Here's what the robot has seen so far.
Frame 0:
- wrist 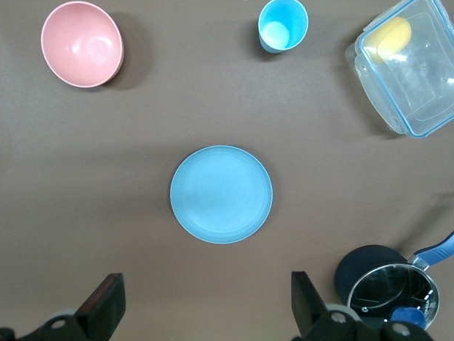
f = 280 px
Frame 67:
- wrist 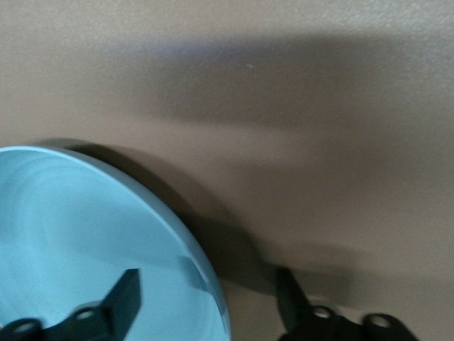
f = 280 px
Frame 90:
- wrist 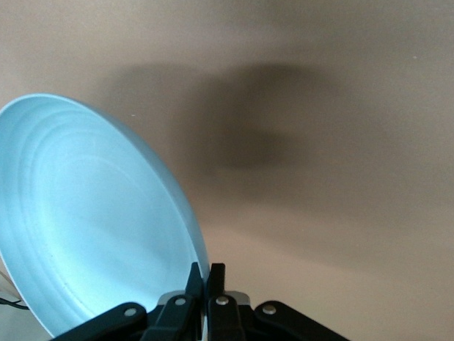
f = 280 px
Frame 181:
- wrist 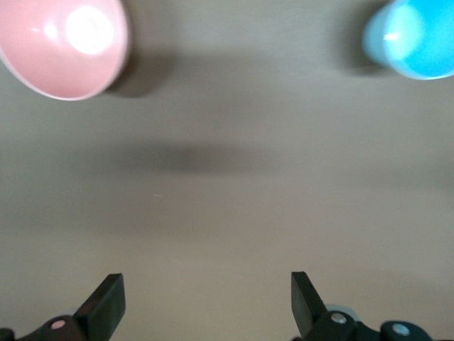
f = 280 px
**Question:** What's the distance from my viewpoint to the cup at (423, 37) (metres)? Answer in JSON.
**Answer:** {"value_m": 0.267}

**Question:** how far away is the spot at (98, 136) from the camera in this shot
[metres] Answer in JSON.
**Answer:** {"value_m": 0.369}

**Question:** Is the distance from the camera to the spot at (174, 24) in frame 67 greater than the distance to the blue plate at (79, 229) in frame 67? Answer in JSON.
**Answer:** {"value": false}

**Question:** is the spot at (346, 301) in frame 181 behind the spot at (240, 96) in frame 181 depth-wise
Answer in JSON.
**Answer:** {"value": true}

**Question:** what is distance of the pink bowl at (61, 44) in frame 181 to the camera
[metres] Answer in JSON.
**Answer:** {"value_m": 0.320}

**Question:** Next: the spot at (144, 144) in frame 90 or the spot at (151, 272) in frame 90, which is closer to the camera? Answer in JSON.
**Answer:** {"value": "spot at (144, 144) in frame 90"}

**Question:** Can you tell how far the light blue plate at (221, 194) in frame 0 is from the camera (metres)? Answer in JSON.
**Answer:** {"value_m": 0.573}

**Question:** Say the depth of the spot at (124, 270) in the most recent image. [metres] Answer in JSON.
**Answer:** {"value_m": 0.446}

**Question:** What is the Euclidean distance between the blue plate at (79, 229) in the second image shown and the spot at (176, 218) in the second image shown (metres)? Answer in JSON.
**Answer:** {"value_m": 0.080}

